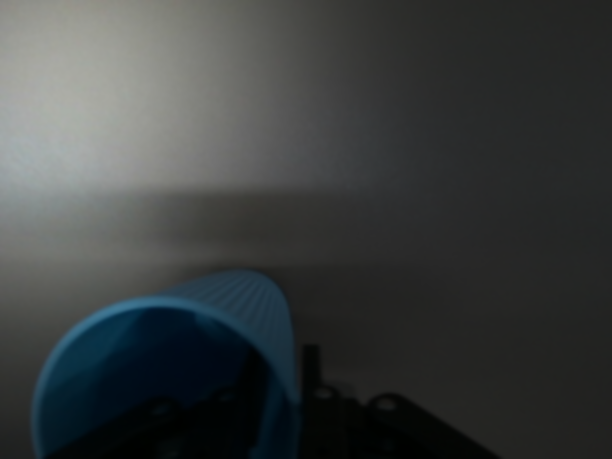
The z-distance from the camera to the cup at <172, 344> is nineteen centimetres.
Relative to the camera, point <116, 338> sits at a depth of fourteen centimetres.
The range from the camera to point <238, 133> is twenty centimetres.
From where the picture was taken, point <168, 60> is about nineteen centimetres away.
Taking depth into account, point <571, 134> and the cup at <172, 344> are twenty-four centimetres apart.
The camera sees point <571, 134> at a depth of twenty centimetres.
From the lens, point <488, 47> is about nineteen centimetres away.
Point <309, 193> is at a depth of twenty centimetres.
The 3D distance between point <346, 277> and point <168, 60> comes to fifteen centimetres.
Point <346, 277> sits twenty-one centimetres from the camera.
